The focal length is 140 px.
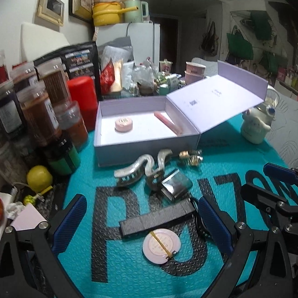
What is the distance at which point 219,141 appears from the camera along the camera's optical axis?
37.1 centimetres

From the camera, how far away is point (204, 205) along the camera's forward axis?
10.0 cm

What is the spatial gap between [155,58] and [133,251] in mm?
1225

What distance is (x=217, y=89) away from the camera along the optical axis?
0.365 m

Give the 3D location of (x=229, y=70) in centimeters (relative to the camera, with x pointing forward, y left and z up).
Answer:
(35.6, -26.9, 25.9)

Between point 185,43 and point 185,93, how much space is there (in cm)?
338.2

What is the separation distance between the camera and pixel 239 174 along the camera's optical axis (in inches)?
11.05

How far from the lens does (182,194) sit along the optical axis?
0.220 metres

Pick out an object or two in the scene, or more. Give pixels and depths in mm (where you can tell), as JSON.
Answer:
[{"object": "teal bubble mat", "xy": [119, 275], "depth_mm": 133}, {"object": "square glass bottle", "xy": [176, 186]}, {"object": "yellow ball", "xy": [39, 178], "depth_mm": 206}, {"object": "black bar", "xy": [158, 218], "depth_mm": 192}, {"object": "pink tube", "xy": [167, 122], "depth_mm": 404}, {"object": "round pink compact", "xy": [161, 244], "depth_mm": 164}]

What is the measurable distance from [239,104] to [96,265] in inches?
17.57

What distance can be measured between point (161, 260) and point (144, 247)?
32 millimetres

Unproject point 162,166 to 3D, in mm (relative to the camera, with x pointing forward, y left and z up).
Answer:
(252, -25, -31)

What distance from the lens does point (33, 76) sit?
18.4 cm

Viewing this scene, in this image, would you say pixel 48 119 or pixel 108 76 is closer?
pixel 48 119

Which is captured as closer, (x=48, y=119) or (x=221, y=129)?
(x=48, y=119)

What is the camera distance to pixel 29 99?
0.163 metres

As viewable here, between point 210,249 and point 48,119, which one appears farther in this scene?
point 48,119

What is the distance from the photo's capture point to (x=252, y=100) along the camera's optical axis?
284mm
